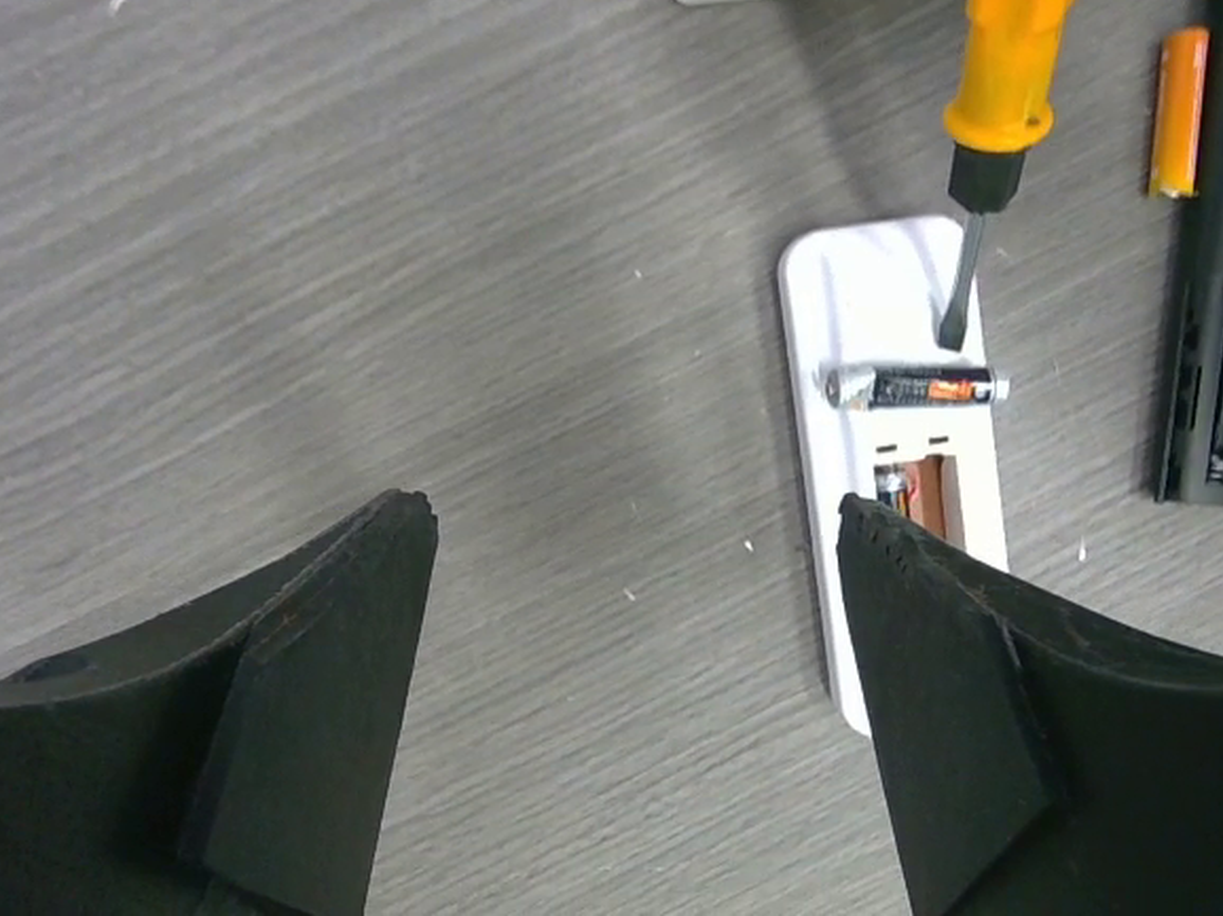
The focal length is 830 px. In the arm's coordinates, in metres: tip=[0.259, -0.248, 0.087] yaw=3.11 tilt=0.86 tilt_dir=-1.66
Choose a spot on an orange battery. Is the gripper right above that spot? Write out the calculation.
Orange battery: at (1185, 47)
Spot straight below the gripper: (620, 475)
Gap right in the picture ~ 0.147 m
Gap up in the picture ~ 0.114 m
Picture right, in the arm's axes = (cos(yaw), sin(yaw)) = (cos(3.11), sin(3.11)) = (-1.000, 0.032)
Picture up, in the arm's axes = (-sin(yaw), cos(yaw)) = (-0.032, -1.000)
Move = gap right * picture right + gap up * picture up = 0.147 * (-1.000, 0.032) + 0.114 * (-0.032, -1.000) = (-0.151, -0.109) m
New position = tip + move = (0.259, -0.248) + (-0.151, -0.109) = (0.108, -0.357) m
Distance to move = sqrt((-0.151)**2 + (-0.109)**2) = 0.186 m
Lined up (within 0.02 m)? 0.186 >= 0.02, so no
